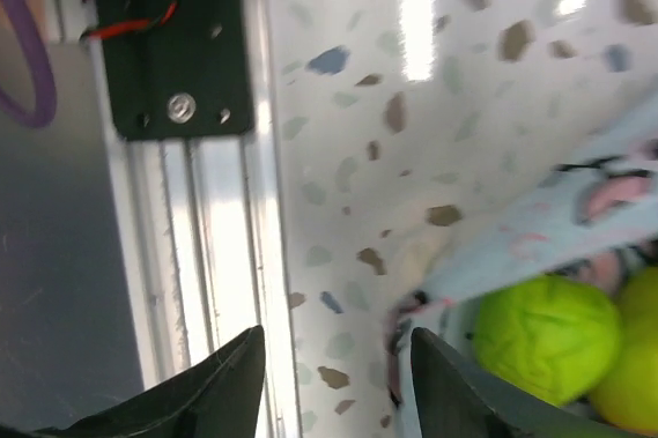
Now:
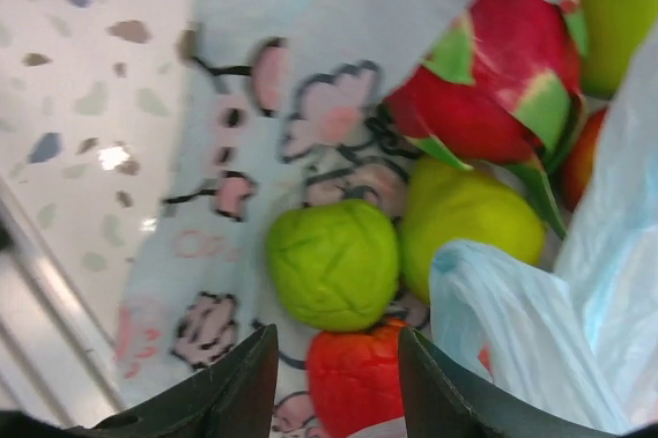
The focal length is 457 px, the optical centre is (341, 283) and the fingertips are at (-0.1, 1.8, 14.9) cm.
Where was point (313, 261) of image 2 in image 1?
[551, 342]
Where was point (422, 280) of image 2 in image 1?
[619, 404]
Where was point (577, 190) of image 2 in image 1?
out of view
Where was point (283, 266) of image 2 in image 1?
[517, 327]
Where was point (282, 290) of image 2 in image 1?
[499, 345]
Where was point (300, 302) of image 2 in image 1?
[510, 362]
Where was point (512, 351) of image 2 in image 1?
out of view
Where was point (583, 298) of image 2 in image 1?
out of view
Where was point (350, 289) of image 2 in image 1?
[568, 380]
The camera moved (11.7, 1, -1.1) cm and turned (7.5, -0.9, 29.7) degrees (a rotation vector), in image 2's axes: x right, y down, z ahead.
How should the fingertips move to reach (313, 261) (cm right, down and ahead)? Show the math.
Same point in image 1: (551, 342)
Lens distortion: small
With the camera's turn undone = (551, 342) rotated by (-7.5, 0.9, -29.7) degrees = (578, 285)
Disparity in x = 578 - 313 = 265 px
Pixels from centre = 578 - 341 = 237 px
Depth = (focal length * move right - pixels from centre * move ahead) / disparity = (457 * 11.7 - 237 * (-1.1)) / 265 = (5346.9 - (-260.7)) / 265 = 5607.6 / 265 = 21.2 cm
Right of the camera = (x - centre x) * depth / focal length = (313 - 341) * 21.2 / 457 = -1.3 cm
Down from the camera = (y - centre y) * depth / focal length = (261 - 283) * 21.2 / 457 = -1.0 cm
From the fingertips = (right, down, depth) - fingertips = (-1.3, -1.0, 21.2) - (-0.1, 1.8, 14.9) = (-1.2, -2.8, 6.3) cm
Is that point where the fingertips would close? no
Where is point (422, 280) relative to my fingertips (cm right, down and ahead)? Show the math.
Same point in image 1: (619, 404)
Lens distortion: small
With the camera's turn undone = (619, 404) rotated by (-7.5, 0.9, -29.7) degrees = (675, 305)
Disparity in x = 675 - 422 = 253 px
Pixels from centre = 675 - 341 = 334 px
Depth = (focal length * move right - pixels from centre * move ahead) / disparity = (457 * 11.7 - 334 * (-1.1)) / 253 = (5346.9 - (-367.4)) / 253 = 5714.3 / 253 = 22.6 cm
Right of the camera = (x - centre x) * depth / focal length = (422 - 341) * 22.6 / 457 = 4.0 cm
Down from the camera = (y - centre y) * depth / focal length = (280 - 283) * 22.6 / 457 = -0.1 cm
From the fingertips = (right, down, depth) - fingertips = (4.0, -0.1, 22.6) - (-0.1, 1.8, 14.9) = (4.1, -1.9, 7.7) cm
Is that point where the fingertips would close? no
